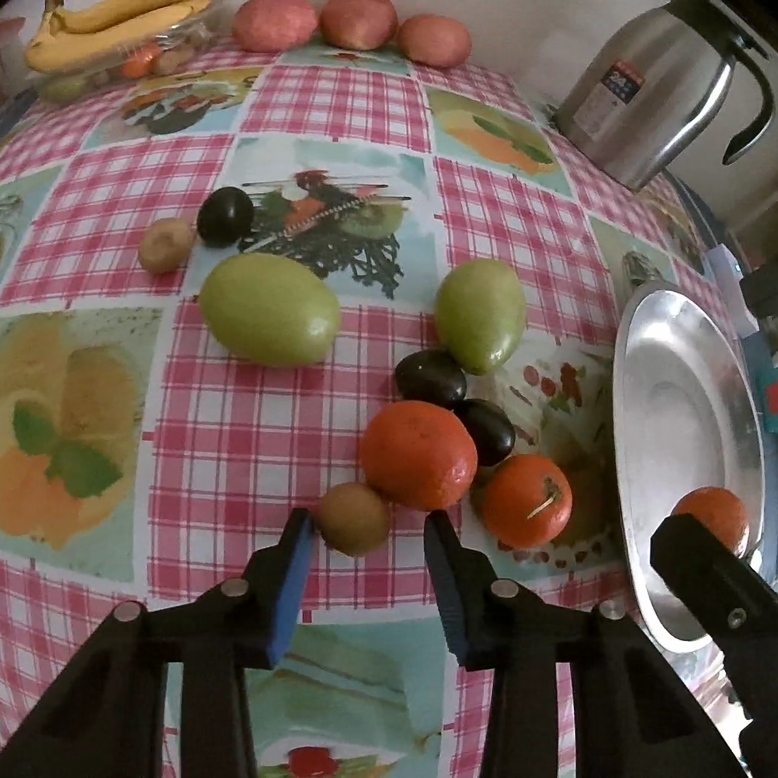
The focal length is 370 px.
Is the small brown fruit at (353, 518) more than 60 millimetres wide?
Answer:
nope
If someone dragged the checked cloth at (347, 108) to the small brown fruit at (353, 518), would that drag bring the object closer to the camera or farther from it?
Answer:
closer
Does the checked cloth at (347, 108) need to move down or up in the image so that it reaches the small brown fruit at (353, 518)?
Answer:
down
